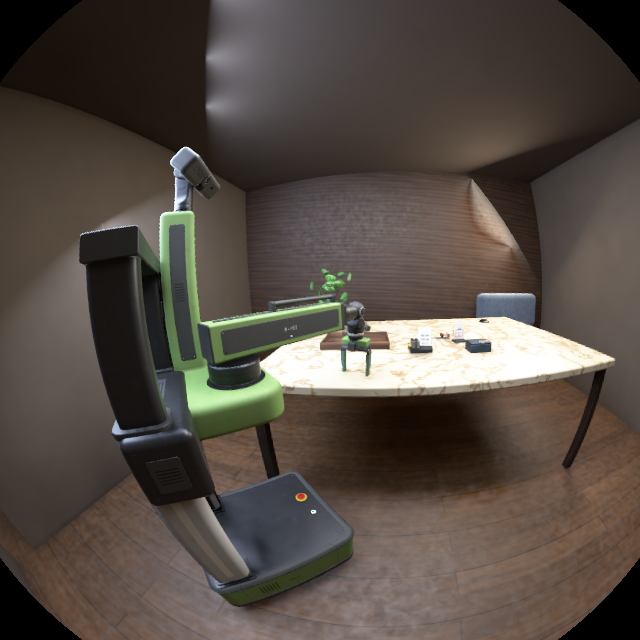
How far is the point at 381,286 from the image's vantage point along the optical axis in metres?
2.657

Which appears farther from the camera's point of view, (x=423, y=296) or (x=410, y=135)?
(x=423, y=296)

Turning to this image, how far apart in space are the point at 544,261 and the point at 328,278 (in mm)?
2825

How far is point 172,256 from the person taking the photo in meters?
0.586

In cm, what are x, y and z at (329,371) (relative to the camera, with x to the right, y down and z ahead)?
(4.2, 22.9, 105.0)

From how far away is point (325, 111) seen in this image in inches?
51.60

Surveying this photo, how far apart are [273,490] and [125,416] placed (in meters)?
0.829

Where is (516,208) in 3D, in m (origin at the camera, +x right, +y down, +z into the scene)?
(2.486, -1.411, 2.087)

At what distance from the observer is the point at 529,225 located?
2.078 metres

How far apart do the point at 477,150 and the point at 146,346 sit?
2.851 metres

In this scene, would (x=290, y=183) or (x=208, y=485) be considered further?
(x=290, y=183)

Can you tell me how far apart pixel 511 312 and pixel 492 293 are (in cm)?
32.7

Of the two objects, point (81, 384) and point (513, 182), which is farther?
point (513, 182)

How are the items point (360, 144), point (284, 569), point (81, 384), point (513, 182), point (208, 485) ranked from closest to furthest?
point (208, 485) → point (284, 569) → point (81, 384) → point (360, 144) → point (513, 182)

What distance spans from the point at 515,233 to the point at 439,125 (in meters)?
1.733

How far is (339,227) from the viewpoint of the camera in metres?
2.643

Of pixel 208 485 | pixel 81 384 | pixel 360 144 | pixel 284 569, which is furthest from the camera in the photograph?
pixel 360 144

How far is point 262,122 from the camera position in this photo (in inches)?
54.28

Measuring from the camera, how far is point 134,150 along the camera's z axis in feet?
3.539

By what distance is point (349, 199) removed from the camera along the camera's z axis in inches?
100.74

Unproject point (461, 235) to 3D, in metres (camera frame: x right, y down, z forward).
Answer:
(1.647, -0.984, 2.345)

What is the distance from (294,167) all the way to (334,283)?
59.89 inches

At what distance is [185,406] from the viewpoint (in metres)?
0.423
